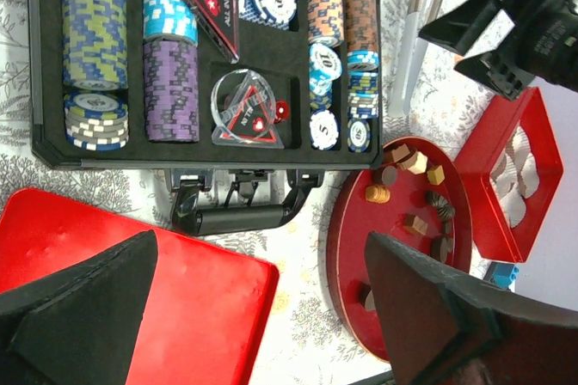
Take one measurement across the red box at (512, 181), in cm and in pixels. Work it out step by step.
True size ≈ 26.8 cm
Edges: (492, 100), (530, 249)
Size in the image = √((530 - 492)² + (249 - 100)²) = 154 px
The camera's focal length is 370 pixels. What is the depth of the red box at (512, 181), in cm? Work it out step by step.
Distance from the camera = focal length × true size / size in the image = 370 × 26.8 / 154 = 64.4 cm
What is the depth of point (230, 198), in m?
0.338
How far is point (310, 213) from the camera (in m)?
0.424
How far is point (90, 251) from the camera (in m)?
0.291
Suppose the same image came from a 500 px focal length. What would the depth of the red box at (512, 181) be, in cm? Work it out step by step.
Distance from the camera = focal length × true size / size in the image = 500 × 26.8 / 154 = 87.0 cm
